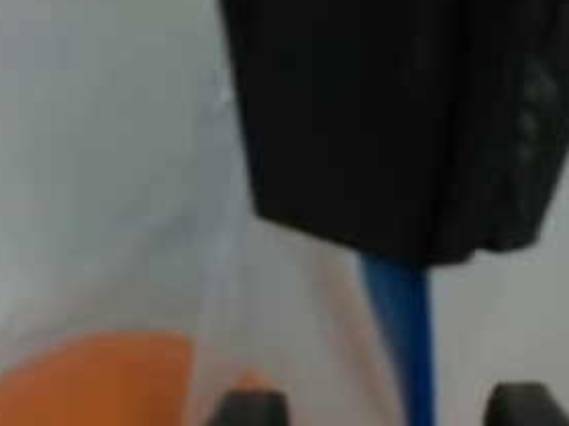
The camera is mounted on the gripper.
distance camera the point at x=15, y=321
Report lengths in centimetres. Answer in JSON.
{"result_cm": 35.1}
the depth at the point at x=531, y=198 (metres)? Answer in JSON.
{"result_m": 0.103}
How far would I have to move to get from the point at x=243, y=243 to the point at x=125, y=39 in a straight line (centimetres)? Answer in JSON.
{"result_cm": 8.5}
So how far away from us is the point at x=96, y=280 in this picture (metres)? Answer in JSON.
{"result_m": 0.340}
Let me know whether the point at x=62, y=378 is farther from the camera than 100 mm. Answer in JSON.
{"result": true}
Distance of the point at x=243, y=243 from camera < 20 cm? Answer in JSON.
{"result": false}
